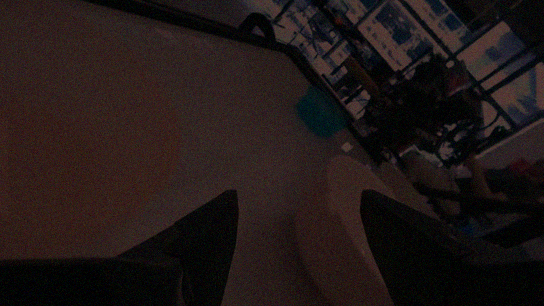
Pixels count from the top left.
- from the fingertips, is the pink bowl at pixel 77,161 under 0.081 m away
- no
